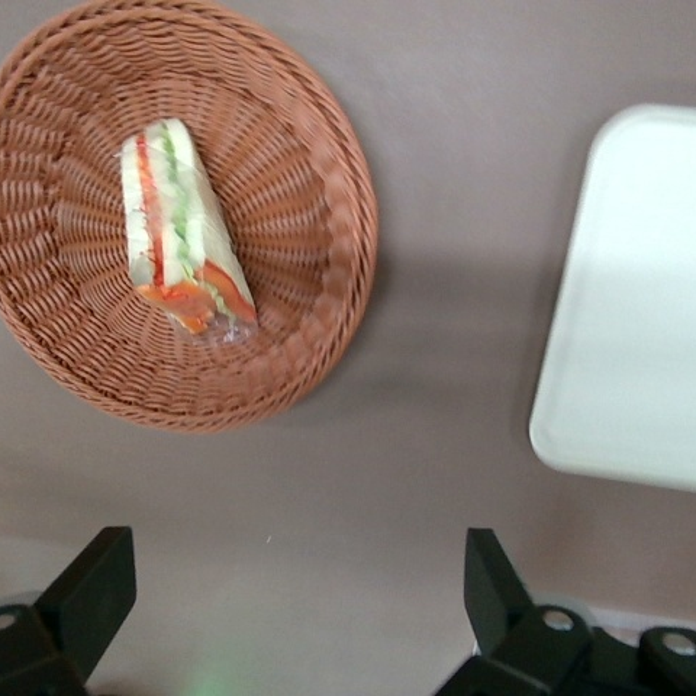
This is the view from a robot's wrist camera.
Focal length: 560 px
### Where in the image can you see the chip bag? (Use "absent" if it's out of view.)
absent

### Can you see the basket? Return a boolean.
True

